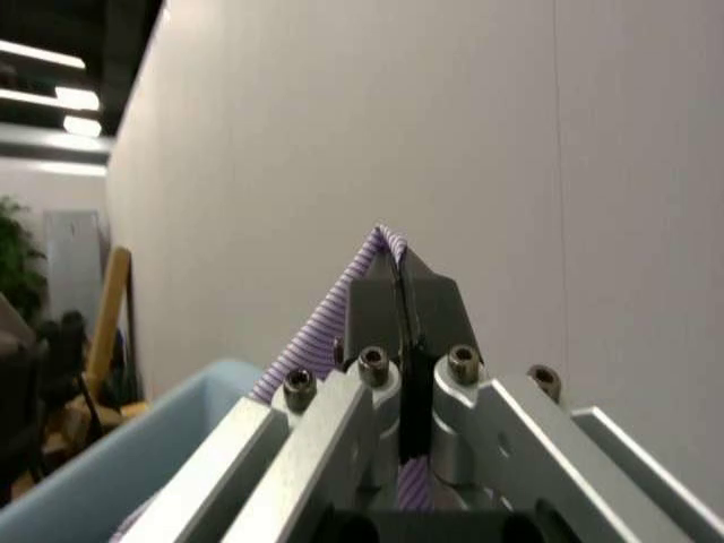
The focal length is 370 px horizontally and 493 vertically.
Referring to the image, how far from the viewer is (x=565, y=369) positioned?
0.403 meters

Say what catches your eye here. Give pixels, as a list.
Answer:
- shirt (328, 317)

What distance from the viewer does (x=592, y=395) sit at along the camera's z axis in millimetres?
384

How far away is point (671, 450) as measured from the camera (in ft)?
1.112
